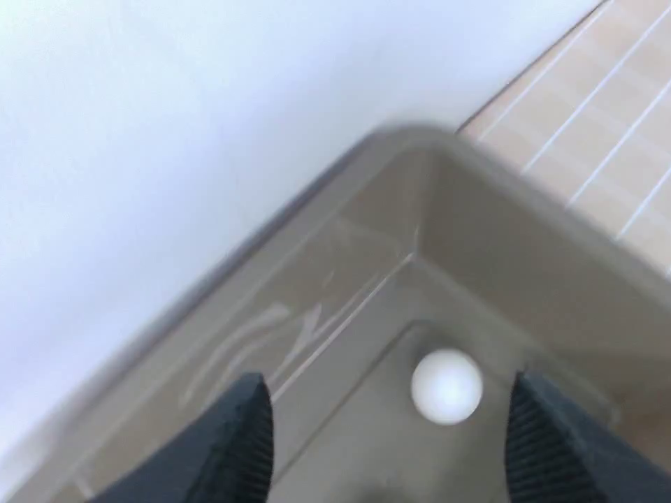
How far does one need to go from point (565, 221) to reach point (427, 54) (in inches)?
4.84

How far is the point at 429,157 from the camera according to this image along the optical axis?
34.7cm

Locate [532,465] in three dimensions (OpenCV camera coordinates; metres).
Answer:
(0.031, 0.034, 0.099)

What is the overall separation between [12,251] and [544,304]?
27.3 centimetres

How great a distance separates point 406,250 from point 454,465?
136 millimetres

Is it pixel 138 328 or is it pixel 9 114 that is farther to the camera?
pixel 138 328

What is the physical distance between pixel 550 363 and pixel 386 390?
4.05 inches

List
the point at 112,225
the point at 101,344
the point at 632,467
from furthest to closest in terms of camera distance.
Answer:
1. the point at 101,344
2. the point at 112,225
3. the point at 632,467

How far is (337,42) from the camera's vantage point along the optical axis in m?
0.287

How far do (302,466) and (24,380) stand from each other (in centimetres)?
15.2

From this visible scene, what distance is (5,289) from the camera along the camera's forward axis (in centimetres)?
23.5

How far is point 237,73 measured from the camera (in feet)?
0.820

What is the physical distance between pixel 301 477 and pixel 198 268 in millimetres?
131

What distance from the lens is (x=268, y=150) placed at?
0.305m

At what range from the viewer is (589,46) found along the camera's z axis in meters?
0.506

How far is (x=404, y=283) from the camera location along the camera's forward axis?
405 mm

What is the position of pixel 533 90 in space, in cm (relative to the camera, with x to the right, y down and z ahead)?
(15.4, -12.6, 48.5)

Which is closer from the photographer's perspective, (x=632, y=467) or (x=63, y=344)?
(x=632, y=467)

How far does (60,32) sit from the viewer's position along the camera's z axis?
18.1 cm

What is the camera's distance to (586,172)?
44.9cm

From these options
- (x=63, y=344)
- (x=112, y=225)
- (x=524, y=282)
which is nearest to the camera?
(x=112, y=225)

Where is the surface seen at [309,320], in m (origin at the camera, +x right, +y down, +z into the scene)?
(-0.015, 0.039, 0.361)

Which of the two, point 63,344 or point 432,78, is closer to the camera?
point 63,344
